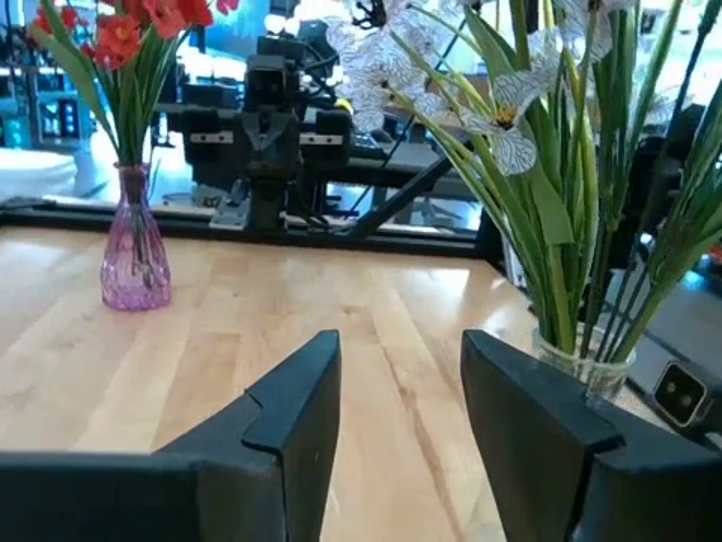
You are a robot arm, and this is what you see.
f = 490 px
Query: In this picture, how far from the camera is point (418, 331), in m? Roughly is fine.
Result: 0.54 m.
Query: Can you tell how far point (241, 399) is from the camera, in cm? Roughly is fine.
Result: 7 cm.
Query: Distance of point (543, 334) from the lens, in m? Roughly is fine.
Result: 0.23 m.
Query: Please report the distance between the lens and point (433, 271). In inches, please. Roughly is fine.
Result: 29 in.
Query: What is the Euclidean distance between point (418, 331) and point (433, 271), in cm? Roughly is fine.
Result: 21 cm.
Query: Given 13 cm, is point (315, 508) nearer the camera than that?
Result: Yes.
